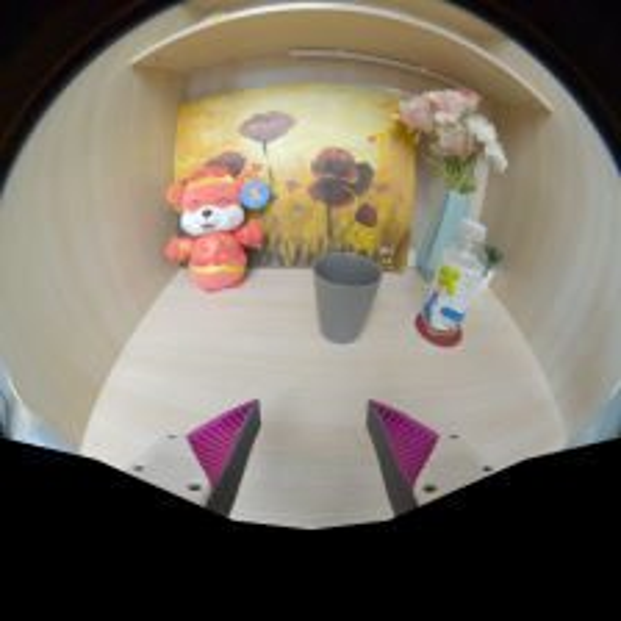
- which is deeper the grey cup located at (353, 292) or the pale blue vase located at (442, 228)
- My answer is the pale blue vase.
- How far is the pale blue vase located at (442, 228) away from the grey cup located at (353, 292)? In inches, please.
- Roughly 10.5 inches in a straight line.
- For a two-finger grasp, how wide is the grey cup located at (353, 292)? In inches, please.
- 2.6 inches, roughly.
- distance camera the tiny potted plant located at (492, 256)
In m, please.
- Roughly 0.423 metres.
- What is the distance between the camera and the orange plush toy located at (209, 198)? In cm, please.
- About 34.0 centimetres.
